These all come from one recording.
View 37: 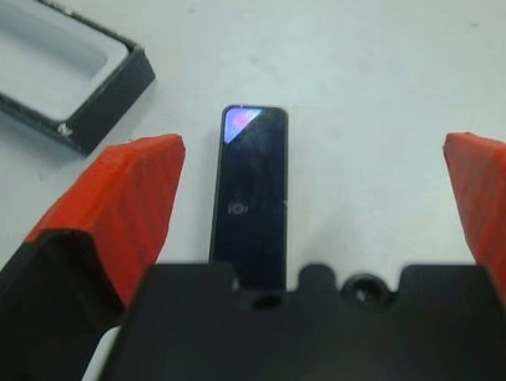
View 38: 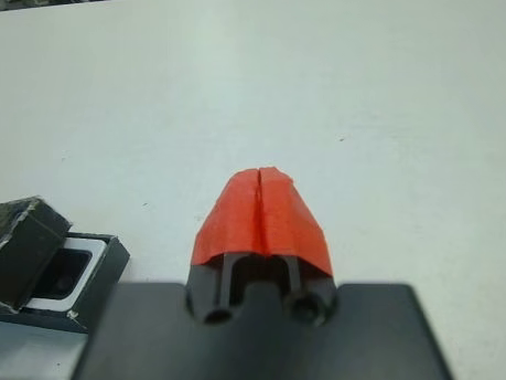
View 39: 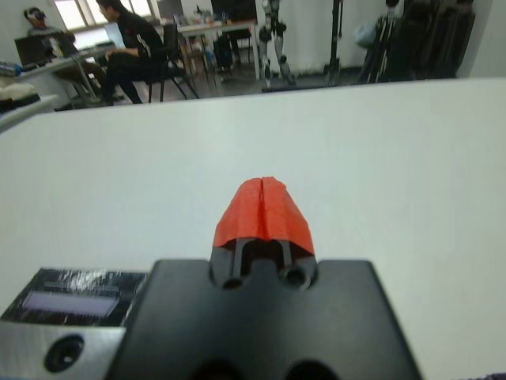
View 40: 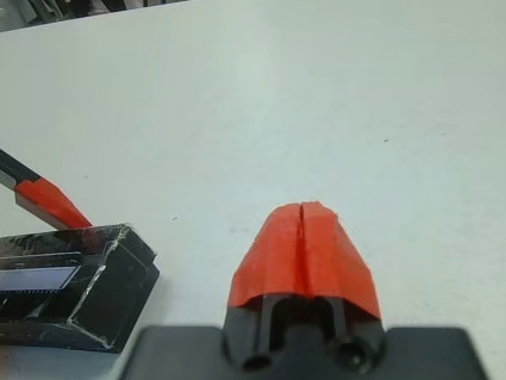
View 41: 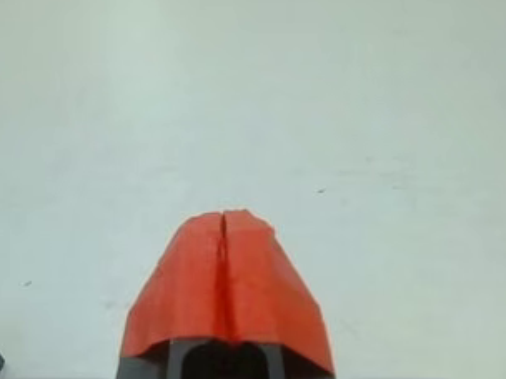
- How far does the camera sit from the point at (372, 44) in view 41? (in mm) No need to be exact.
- 406 millimeters.
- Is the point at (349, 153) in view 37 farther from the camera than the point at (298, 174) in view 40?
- No.
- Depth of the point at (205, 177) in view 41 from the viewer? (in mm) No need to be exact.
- 278 millimeters.
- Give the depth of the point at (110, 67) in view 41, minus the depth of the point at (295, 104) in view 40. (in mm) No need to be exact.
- 94 millimeters.
